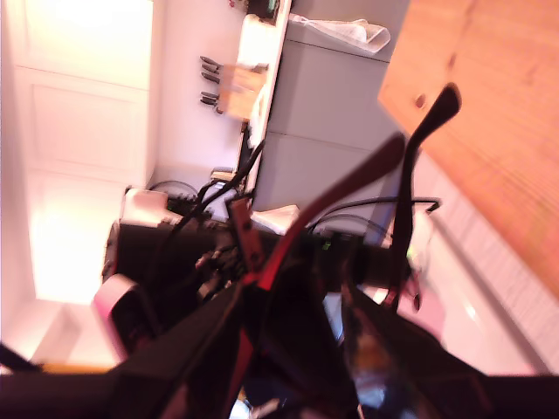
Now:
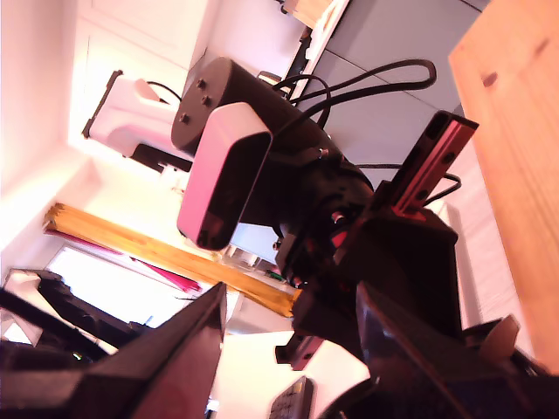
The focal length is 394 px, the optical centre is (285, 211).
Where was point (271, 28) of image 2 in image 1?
[212, 129]
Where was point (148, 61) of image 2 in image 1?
[104, 191]
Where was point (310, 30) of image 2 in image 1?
[247, 120]
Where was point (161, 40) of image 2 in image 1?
[112, 168]
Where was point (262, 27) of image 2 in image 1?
[204, 131]
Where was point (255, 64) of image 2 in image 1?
[207, 163]
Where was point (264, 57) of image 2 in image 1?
[213, 155]
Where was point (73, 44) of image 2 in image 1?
[28, 196]
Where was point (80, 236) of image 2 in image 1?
hidden
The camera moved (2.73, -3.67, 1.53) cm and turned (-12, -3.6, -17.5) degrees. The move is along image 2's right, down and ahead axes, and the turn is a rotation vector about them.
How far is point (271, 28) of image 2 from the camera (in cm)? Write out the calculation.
Match in image 1: (212, 129)
Lens distortion: small
With the camera's turn undone = (212, 129) rotated by (12, 3.6, 17.5) degrees = (275, 24)
Disparity in x = 275 - 271 = 4 px, too small to triangulate
Estimated depth ≈ 247.1 cm
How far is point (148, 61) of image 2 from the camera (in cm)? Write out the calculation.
Match in image 1: (104, 191)
Lens distortion: small
With the camera's turn undone = (104, 191) rotated by (12, 3.6, 17.5) degrees = (152, 57)
Disparity in x = 152 - 148 = 4 px, too small to triangulate
Estimated depth ≈ 252.3 cm
